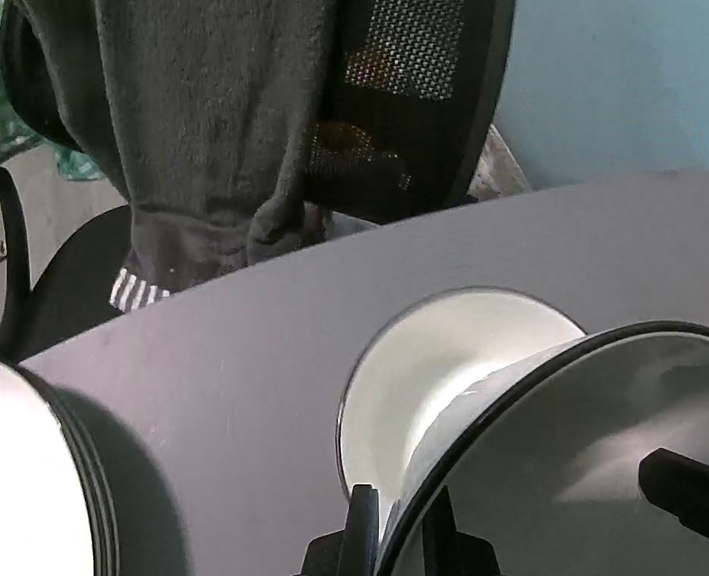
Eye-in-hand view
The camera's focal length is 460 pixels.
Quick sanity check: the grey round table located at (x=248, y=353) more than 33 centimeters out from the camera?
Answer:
no
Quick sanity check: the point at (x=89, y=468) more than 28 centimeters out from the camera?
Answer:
no
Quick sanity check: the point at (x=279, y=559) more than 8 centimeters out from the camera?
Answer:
yes
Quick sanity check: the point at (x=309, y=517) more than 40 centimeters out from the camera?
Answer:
no
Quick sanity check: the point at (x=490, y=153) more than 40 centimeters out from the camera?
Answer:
yes
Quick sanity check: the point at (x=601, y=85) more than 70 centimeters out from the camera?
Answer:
no
